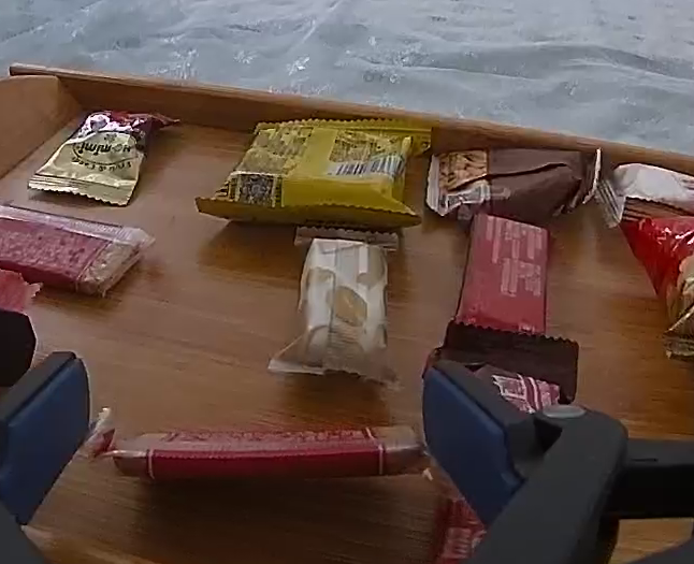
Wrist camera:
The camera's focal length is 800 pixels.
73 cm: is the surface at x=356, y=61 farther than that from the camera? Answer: No.
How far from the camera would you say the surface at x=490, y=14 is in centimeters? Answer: 60.2
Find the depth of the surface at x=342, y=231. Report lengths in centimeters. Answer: 26.6
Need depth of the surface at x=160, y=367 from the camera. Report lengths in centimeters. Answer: 21.5
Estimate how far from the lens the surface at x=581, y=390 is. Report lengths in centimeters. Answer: 22.1
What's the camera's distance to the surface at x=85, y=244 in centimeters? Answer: 24.8
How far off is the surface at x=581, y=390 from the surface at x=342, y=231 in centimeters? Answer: 9.5
